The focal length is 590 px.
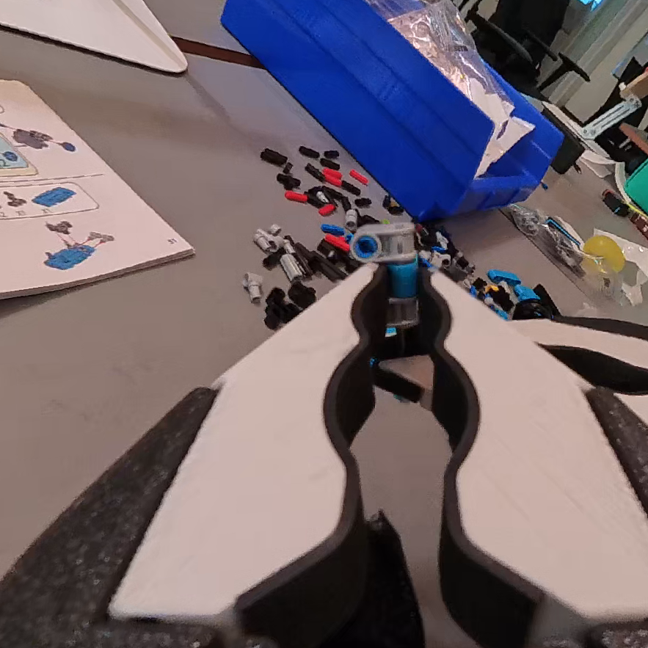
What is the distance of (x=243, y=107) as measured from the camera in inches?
17.96

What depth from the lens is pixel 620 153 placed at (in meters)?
2.675

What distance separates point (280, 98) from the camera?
0.508m

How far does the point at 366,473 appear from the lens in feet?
0.852

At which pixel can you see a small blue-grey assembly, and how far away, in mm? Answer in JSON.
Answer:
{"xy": [386, 249], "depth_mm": 140}

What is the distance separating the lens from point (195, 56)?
47.6 centimetres

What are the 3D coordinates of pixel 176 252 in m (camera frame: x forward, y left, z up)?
(0.292, 0.066, 0.033)

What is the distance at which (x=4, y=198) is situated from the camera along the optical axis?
0.262 m

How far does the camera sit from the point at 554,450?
0.260 ft

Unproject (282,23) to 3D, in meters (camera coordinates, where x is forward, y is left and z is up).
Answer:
(0.509, 0.030, 0.252)

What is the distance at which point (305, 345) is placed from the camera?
10.7 centimetres
